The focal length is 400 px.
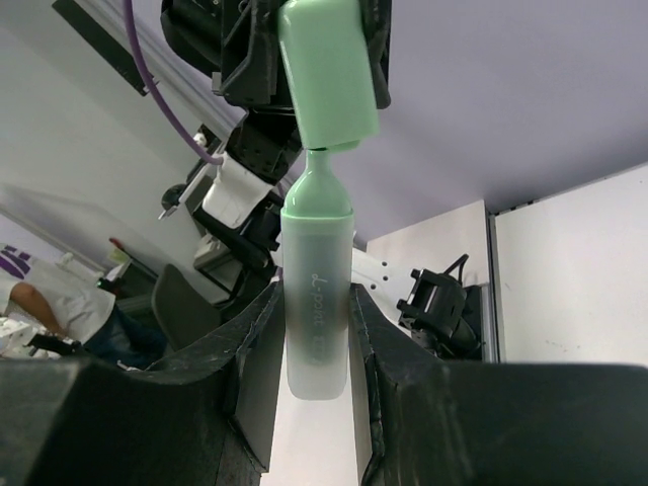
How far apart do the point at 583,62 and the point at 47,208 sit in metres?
2.883

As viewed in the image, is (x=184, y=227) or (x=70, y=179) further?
(x=184, y=227)

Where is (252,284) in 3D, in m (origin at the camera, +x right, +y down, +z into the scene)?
(-0.567, 0.310, 2.813)

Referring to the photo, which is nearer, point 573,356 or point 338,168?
point 573,356

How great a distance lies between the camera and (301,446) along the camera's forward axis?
26.22 inches

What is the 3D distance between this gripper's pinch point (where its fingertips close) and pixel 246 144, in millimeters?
219

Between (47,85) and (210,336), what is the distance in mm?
2894

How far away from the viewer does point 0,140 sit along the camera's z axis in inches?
88.11

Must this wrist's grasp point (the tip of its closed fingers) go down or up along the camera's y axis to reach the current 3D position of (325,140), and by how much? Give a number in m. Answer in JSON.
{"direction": "up", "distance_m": 0.049}

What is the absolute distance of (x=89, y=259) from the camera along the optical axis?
106.53 inches

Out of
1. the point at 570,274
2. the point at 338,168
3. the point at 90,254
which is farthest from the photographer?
the point at 90,254

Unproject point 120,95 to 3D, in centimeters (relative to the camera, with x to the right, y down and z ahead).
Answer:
(-133.8, -91.2, 248.5)

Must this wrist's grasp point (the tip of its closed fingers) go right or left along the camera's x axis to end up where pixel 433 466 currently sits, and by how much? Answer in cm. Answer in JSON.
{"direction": "right", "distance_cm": 1.7}

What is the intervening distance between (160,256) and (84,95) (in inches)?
42.98

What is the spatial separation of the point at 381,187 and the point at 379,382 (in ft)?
2.400

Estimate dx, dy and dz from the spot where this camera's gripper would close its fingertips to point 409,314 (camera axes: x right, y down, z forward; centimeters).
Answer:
(10.0, 7.2, 34.0)

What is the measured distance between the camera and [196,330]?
182.6cm

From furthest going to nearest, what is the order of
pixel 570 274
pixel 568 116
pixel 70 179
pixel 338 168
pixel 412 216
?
pixel 70 179 > pixel 412 216 > pixel 338 168 > pixel 568 116 > pixel 570 274

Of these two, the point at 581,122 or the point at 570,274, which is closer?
the point at 570,274

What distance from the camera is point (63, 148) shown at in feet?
7.743

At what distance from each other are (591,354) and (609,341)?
0.082 feet

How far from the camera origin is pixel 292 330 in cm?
14.5

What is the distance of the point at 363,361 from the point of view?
8.5 cm

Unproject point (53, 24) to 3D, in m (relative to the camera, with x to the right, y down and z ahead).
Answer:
(-1.603, -1.234, 2.253)

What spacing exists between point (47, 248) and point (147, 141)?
96.5cm

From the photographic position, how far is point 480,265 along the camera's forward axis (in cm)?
65.1

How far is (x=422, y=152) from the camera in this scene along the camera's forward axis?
0.698m
